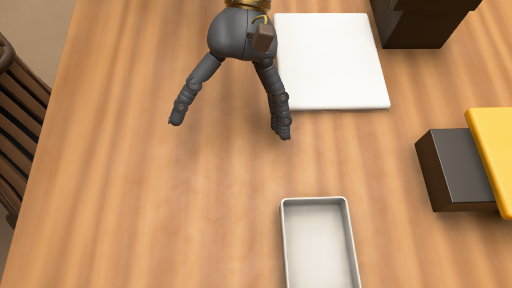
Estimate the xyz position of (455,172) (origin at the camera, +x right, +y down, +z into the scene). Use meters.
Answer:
(0.269, 0.038, 0.452)

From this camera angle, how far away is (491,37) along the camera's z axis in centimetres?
63.2

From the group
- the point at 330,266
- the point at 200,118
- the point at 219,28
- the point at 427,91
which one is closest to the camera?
the point at 219,28

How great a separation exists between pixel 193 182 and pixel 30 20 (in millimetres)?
1609

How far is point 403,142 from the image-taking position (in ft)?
1.725

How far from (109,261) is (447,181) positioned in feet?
1.496

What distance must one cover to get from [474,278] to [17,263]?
59.3 cm

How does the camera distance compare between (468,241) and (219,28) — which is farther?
(468,241)

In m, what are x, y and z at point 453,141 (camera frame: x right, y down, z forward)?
(0.279, -0.004, 0.473)

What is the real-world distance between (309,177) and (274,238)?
104 millimetres

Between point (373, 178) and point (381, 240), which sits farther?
point (373, 178)

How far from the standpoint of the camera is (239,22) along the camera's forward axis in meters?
0.402

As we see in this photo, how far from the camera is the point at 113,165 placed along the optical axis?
490mm

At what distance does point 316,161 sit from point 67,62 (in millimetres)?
447

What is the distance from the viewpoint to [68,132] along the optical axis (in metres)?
0.511

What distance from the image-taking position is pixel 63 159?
491 mm

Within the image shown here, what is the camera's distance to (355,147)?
0.519 m

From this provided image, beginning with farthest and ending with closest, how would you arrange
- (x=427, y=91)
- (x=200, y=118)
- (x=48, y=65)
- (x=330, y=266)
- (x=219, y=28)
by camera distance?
1. (x=48, y=65)
2. (x=427, y=91)
3. (x=200, y=118)
4. (x=330, y=266)
5. (x=219, y=28)

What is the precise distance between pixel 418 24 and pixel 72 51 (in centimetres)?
58.9

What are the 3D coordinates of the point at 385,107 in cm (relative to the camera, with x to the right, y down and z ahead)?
(20.9, -5.9, 54.1)

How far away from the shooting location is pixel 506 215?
416 mm

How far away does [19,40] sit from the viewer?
1.532 metres

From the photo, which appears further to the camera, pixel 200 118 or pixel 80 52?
pixel 80 52
